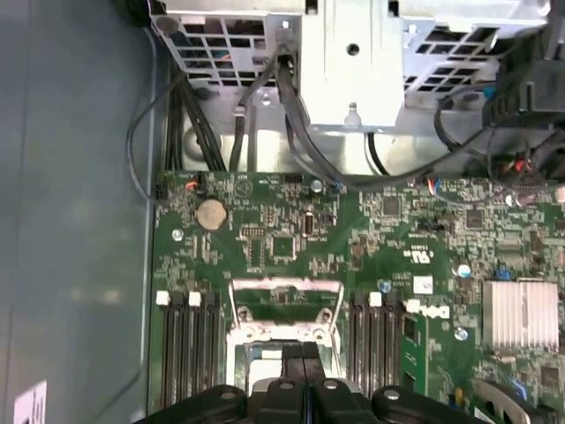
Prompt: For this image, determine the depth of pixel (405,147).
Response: Around 25.7 centimeters.

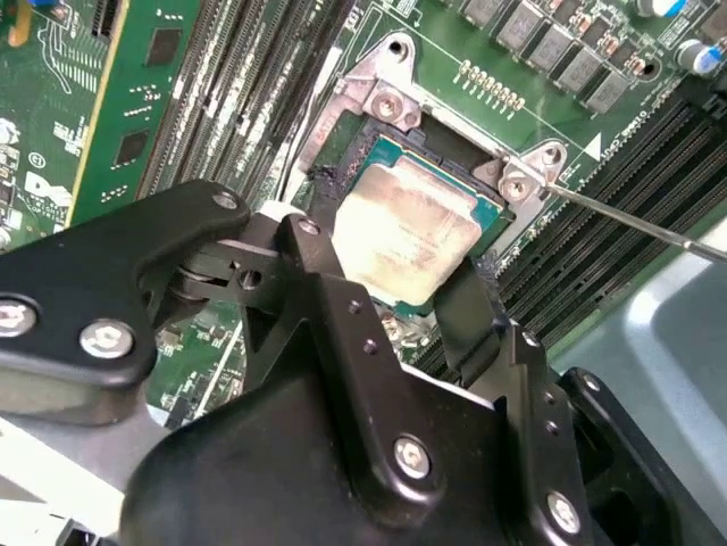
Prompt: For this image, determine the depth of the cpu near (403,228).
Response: Around 13.9 centimeters.

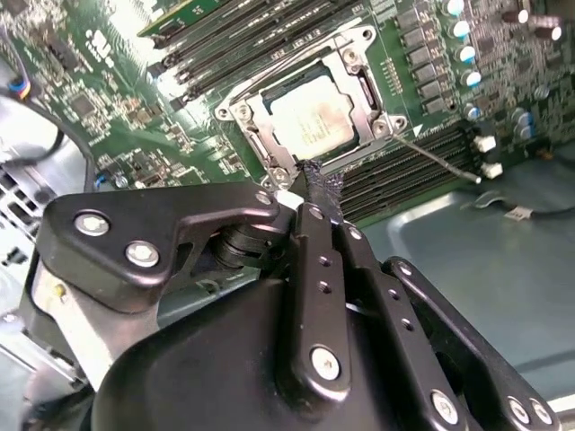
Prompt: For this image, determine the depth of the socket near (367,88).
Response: Around 20.7 centimeters.

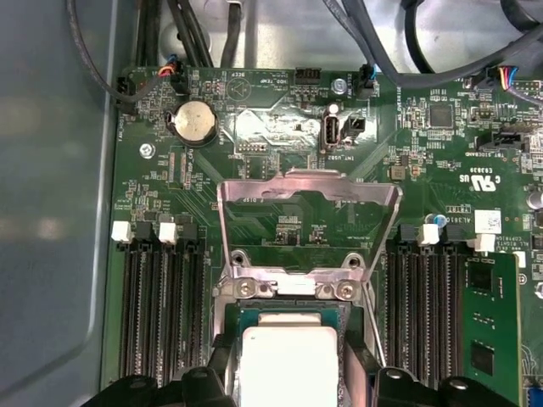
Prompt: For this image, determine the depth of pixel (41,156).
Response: Around 11.6 centimeters.

